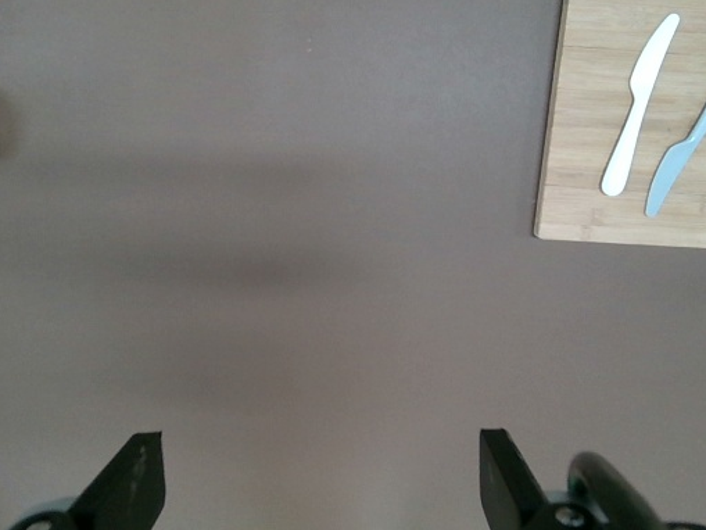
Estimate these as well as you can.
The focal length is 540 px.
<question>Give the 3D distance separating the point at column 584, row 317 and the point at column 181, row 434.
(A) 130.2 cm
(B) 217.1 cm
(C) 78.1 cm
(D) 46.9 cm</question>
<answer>(D) 46.9 cm</answer>
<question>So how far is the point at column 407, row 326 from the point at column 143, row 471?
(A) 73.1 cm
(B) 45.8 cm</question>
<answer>(B) 45.8 cm</answer>
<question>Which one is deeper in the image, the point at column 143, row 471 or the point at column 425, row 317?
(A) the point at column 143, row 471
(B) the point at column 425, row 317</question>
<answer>(B) the point at column 425, row 317</answer>
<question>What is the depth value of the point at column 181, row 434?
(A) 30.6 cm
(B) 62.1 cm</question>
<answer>(B) 62.1 cm</answer>
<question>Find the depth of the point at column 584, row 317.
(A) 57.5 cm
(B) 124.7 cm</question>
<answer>(A) 57.5 cm</answer>
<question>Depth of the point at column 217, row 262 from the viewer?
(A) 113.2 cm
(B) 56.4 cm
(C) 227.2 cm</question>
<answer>(B) 56.4 cm</answer>
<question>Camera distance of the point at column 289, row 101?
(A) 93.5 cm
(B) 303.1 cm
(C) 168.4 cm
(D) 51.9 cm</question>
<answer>(D) 51.9 cm</answer>
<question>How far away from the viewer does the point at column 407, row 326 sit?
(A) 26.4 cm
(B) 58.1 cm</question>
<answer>(B) 58.1 cm</answer>
